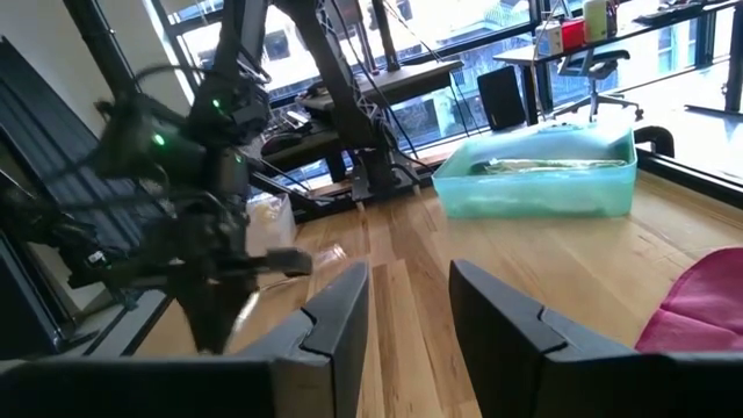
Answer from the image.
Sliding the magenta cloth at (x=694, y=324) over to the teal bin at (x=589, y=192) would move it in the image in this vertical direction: up.
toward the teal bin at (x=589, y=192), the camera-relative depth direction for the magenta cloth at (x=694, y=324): farther
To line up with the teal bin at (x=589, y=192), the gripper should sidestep right.
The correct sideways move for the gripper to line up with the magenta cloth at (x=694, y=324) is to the right.
